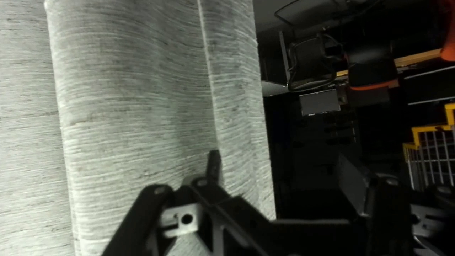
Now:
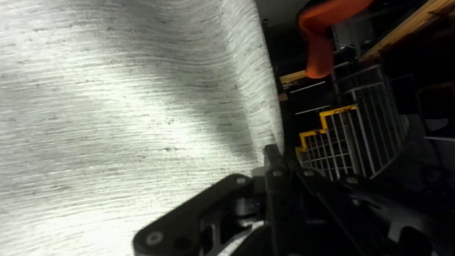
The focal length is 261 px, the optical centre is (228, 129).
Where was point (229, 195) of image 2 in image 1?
on the gripper
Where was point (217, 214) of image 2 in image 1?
on the gripper
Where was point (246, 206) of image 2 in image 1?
on the gripper
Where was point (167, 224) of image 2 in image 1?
on the gripper
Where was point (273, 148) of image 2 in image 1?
on the gripper
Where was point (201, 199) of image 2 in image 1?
on the gripper
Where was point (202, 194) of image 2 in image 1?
on the gripper
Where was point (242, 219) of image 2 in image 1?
on the gripper
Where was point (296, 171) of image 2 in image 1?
on the gripper
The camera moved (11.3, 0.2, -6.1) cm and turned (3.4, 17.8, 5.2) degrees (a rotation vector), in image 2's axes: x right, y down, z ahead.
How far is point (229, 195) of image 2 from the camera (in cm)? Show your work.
Same point in image 1: it moves with the camera, so can't triangulate
Estimated depth ≈ 10.9 cm
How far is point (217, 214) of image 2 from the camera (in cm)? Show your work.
Same point in image 1: it moves with the camera, so can't triangulate
Estimated depth ≈ 10.2 cm
